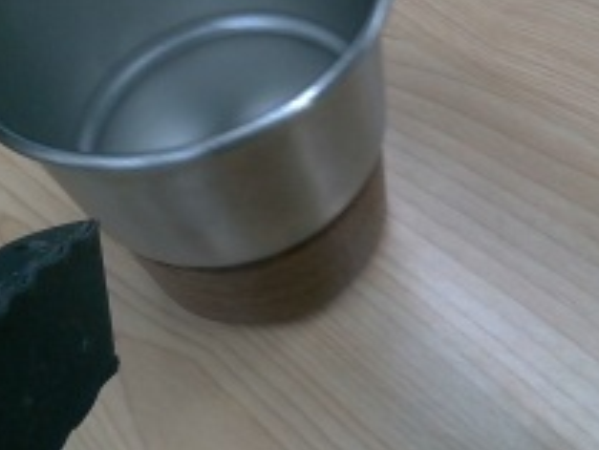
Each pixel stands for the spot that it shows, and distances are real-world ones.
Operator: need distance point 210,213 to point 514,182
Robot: 0.101 m
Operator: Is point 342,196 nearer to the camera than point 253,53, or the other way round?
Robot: point 342,196
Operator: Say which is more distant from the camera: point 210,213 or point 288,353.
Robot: point 288,353
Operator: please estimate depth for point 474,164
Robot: 0.179 m
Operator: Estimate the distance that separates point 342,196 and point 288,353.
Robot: 0.055 m
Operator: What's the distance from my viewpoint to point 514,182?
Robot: 0.174 m
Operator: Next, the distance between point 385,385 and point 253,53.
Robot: 0.088 m
